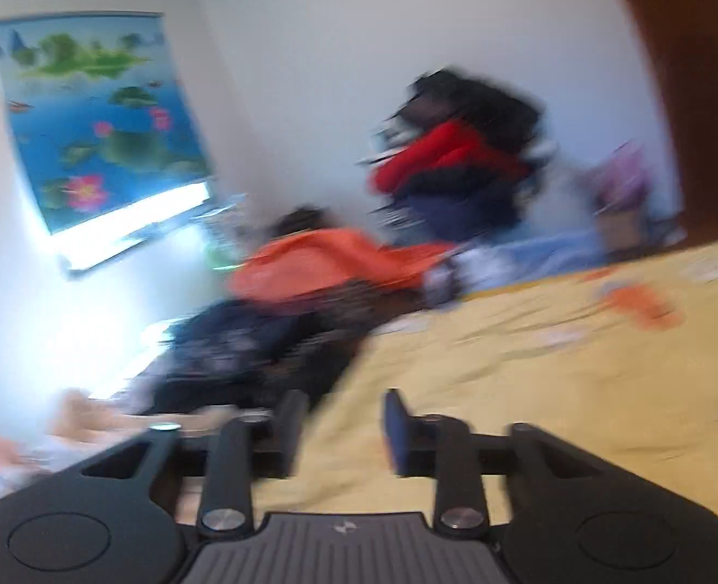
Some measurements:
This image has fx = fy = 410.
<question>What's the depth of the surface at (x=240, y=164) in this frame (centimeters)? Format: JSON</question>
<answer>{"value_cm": 268.0}</answer>
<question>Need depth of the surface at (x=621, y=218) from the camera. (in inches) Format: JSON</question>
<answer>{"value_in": 67.6}</answer>
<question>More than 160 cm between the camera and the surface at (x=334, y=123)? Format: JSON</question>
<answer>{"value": true}</answer>
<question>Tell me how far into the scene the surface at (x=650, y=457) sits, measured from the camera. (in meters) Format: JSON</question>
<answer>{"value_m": 0.293}</answer>
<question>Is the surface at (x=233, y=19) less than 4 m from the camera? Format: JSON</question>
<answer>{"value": true}</answer>
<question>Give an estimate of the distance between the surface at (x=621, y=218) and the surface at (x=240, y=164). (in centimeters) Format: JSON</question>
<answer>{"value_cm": 240.6}</answer>
